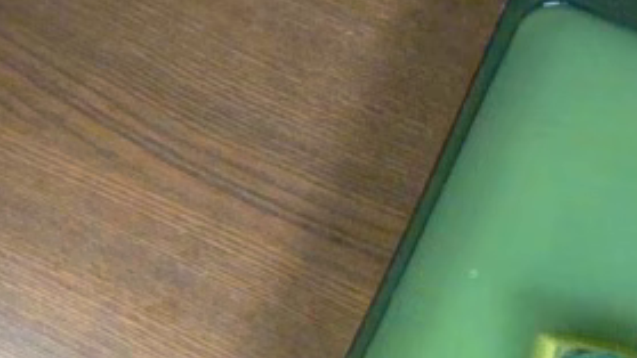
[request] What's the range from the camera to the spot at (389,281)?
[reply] About 29 cm
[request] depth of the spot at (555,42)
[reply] About 31 cm
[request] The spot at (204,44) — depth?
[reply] About 33 cm
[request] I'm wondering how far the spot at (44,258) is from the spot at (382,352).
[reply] About 15 cm
